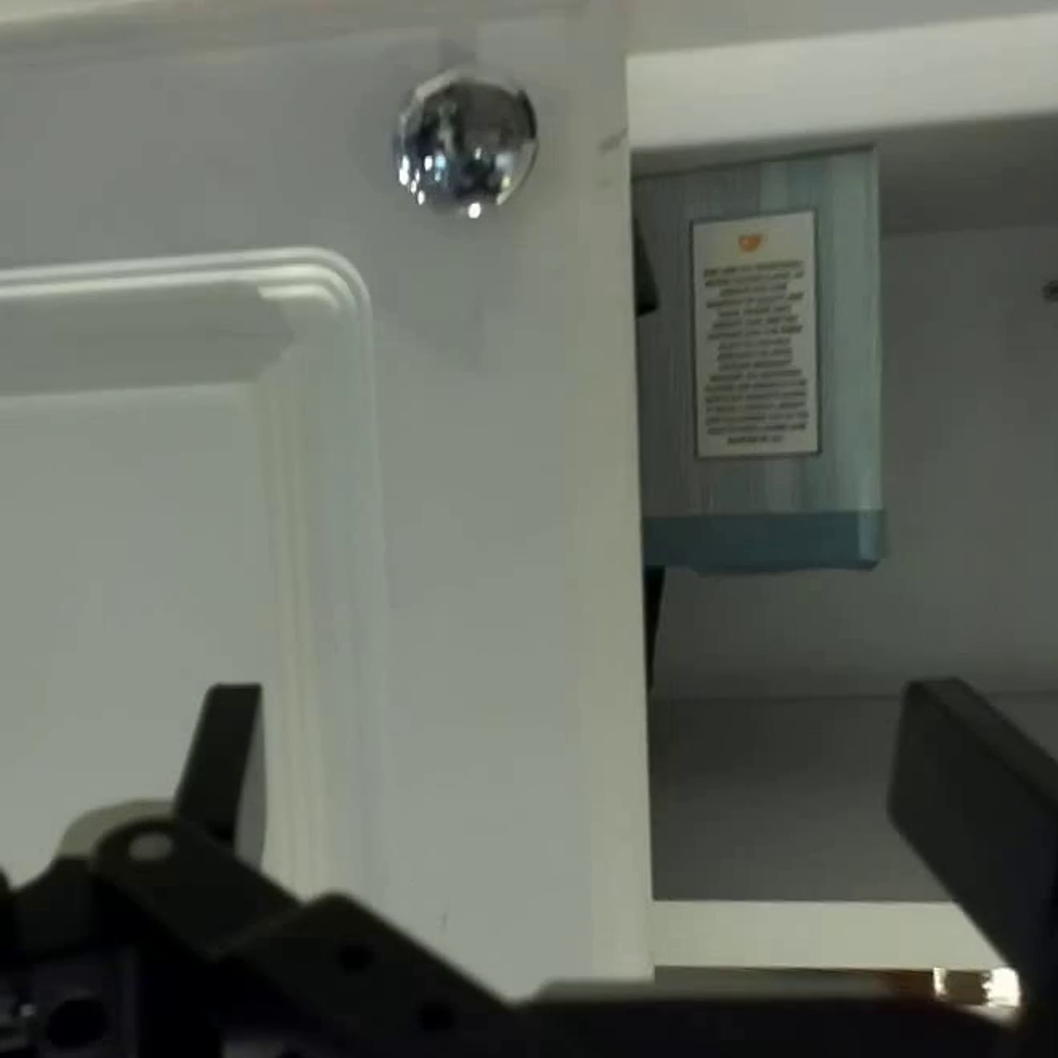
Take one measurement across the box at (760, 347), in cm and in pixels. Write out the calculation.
Physical size ~ 13.3 cm
Endpoints: (756, 163), (765, 571)
Apparent size = sqrt((765 - 756)**2 + (571 - 163)**2) = 408 px
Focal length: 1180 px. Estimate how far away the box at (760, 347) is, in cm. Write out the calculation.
Depth = focal length * physical size / apparent size = 1180 * 13.3 / 408 = 38.5 cm
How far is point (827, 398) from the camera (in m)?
0.384
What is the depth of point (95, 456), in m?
0.282
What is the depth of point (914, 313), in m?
0.538
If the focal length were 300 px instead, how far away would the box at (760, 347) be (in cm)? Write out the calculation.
Depth = focal length * physical size / apparent size = 300 * 13.3 / 408 = 9.8 cm
